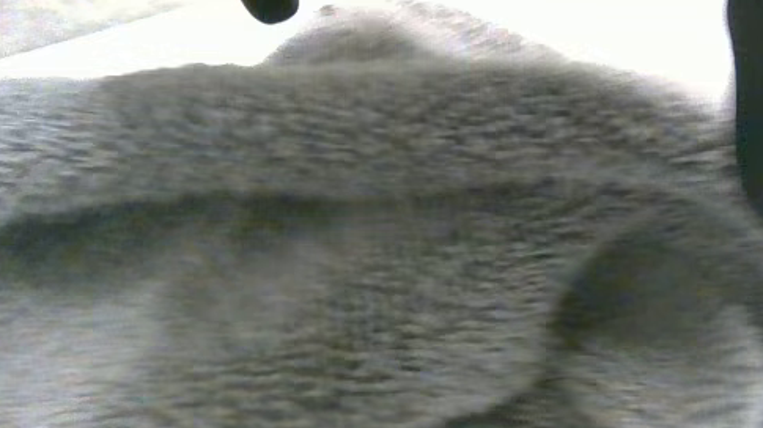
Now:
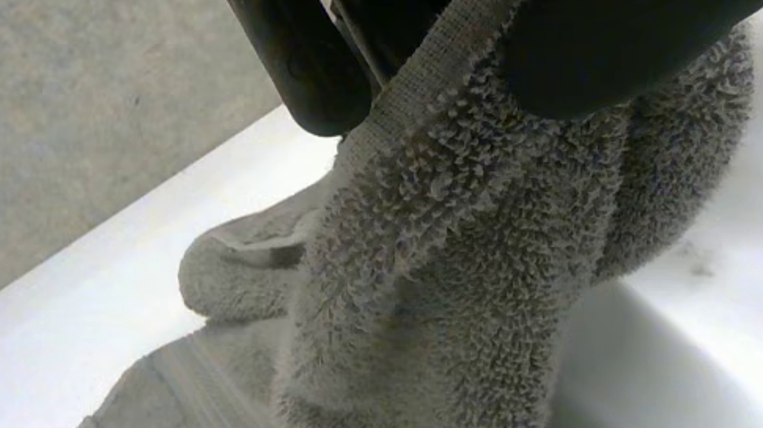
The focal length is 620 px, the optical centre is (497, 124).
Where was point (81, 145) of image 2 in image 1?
out of view
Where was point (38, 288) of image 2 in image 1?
out of view
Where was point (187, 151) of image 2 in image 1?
out of view
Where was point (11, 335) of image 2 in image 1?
out of view
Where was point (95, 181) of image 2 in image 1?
out of view
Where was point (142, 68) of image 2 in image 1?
out of view
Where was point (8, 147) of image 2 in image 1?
out of view
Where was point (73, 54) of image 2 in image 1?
out of view
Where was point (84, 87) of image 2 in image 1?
out of view
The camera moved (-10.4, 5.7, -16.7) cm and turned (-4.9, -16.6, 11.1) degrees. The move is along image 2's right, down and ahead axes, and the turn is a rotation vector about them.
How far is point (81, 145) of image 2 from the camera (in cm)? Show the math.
Match in image 1: out of view, so can't triangulate
Estimated depth ≈ 71.9 cm
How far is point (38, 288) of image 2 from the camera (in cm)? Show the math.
Match in image 1: out of view, so can't triangulate
Estimated depth ≈ 64.0 cm
